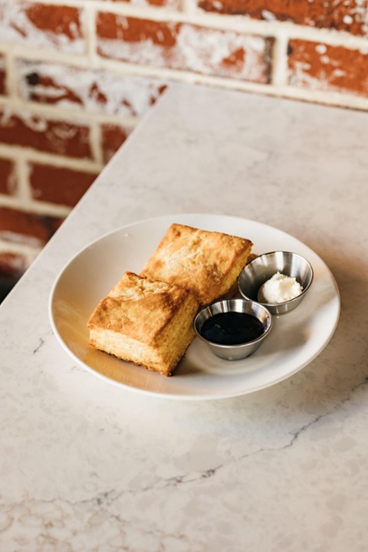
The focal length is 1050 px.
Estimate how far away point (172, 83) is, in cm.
125.1
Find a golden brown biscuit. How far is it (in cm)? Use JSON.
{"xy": [199, 261], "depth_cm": 89.0}
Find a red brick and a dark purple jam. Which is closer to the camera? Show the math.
Red brick: pixel (184, 47), depth ~ 121.4 cm
Dark purple jam: pixel (231, 328), depth ~ 84.5 cm
Depths: 84.5 < 121.4
Closer to the camera: dark purple jam
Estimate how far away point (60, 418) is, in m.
0.82
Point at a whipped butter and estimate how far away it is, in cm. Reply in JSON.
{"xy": [279, 289], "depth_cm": 87.9}
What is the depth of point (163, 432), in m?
0.81
